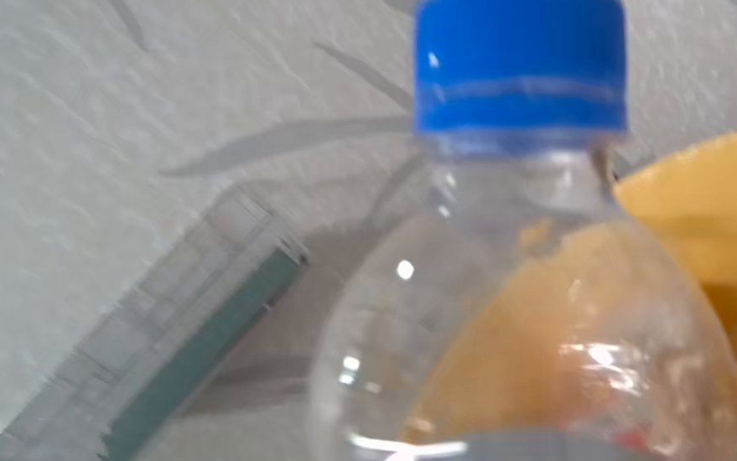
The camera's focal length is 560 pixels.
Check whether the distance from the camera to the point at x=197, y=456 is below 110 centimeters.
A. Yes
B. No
A
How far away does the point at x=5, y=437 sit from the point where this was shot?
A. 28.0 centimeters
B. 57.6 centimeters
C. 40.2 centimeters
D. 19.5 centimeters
B
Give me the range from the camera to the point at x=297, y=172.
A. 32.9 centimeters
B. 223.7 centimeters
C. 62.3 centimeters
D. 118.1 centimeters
C
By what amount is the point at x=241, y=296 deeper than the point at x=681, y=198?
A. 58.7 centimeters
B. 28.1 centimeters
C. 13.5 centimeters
B
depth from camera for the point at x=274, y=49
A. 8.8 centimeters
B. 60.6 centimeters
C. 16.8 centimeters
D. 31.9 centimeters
B
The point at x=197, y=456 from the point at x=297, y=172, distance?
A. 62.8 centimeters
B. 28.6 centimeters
B
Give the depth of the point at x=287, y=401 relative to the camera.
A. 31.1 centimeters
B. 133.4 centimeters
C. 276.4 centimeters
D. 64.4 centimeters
D
